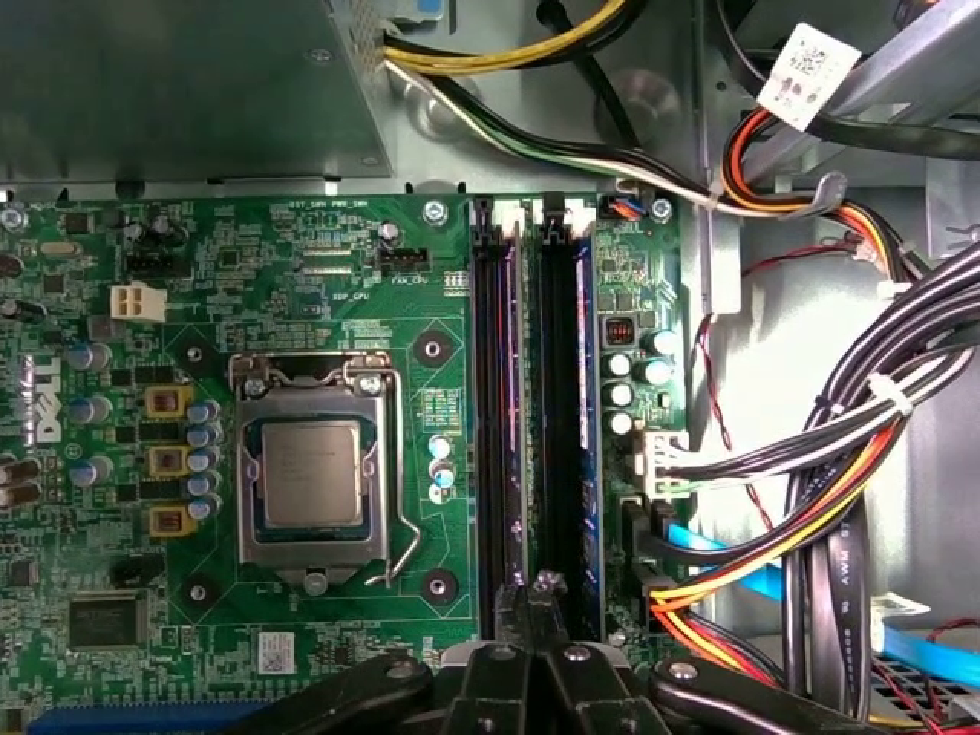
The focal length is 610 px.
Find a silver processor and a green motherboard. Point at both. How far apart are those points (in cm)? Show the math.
Silver processor: pixel (311, 475), depth ≈ 18.6 cm
Green motherboard: pixel (290, 247), depth ≈ 19.3 cm
Gap across the image ≈ 7.2 cm
Depth gap = 19.3 - 18.6 = 0.7 cm
Total distance = √(gap across the image² + depth gap²) = √(7.2² + 0.7²) = 7.2 cm
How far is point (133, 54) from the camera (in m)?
0.12
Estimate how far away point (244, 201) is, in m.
0.19
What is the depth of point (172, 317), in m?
0.19
